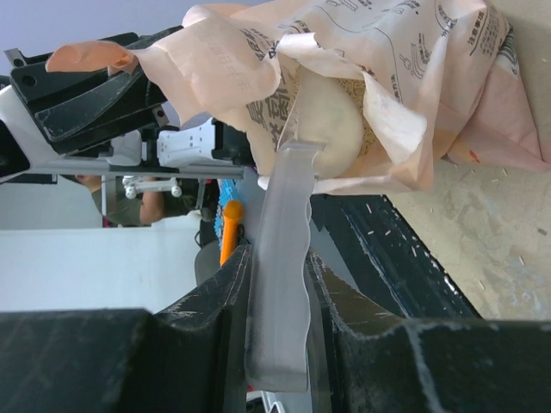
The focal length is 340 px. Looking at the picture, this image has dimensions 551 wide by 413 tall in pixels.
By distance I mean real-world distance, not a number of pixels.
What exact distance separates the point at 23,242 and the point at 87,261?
0.48 meters

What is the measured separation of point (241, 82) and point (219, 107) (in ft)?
0.06

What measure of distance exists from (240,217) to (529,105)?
0.68m

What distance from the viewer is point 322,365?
0.258 feet

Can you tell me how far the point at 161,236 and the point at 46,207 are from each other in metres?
0.92

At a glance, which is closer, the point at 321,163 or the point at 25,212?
the point at 321,163

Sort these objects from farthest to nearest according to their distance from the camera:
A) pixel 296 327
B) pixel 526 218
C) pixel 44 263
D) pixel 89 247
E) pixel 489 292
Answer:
pixel 89 247, pixel 44 263, pixel 489 292, pixel 526 218, pixel 296 327

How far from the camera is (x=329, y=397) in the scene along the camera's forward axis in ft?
0.23

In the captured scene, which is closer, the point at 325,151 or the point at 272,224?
the point at 272,224

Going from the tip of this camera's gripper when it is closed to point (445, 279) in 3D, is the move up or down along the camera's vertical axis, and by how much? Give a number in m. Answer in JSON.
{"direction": "down", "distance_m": 0.042}

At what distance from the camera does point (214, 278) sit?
10.3cm

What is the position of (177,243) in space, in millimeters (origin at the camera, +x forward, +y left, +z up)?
(2761, 853, -262)

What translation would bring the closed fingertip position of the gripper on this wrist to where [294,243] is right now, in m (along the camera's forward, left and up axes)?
(-0.016, -0.006, 0.005)

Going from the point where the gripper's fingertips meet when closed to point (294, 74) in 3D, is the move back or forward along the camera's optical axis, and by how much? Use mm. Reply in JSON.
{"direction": "forward", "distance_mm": 42}

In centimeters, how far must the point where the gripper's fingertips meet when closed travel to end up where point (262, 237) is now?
1.7

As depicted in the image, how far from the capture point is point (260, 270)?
125 mm

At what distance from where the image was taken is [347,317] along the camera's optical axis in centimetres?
7.3

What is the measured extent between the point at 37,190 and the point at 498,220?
3.34 meters

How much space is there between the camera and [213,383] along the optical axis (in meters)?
0.06

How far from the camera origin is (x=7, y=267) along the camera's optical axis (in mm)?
2261

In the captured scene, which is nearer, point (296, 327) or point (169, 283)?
point (296, 327)

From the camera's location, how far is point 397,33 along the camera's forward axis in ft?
0.65

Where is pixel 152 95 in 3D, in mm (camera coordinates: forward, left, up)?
(267, 103, 93)

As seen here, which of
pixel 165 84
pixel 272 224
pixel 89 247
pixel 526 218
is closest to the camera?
pixel 272 224

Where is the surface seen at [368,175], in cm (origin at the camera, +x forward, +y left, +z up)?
(19.0, -4.9, 2.0)

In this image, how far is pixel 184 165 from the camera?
606 millimetres

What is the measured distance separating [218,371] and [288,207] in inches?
3.42
